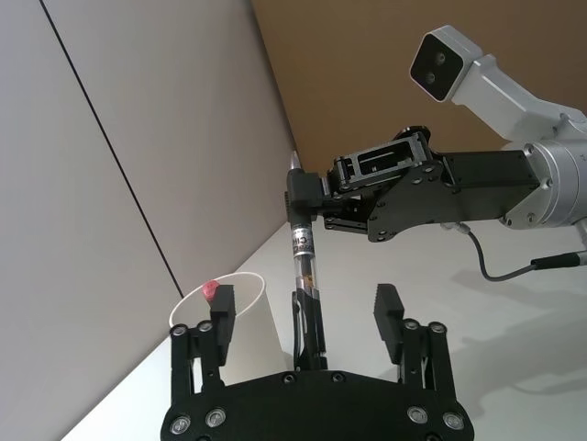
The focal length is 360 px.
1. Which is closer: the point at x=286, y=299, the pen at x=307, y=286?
The pen at x=307, y=286 is closest.
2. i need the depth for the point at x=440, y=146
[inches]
About 27.3 inches from the camera.
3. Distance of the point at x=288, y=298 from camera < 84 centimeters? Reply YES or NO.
YES
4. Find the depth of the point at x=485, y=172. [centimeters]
I'd say 20.8 centimeters.
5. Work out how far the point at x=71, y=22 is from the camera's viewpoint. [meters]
The depth is 0.444 meters.
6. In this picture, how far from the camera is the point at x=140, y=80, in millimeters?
520 millimeters, roughly.
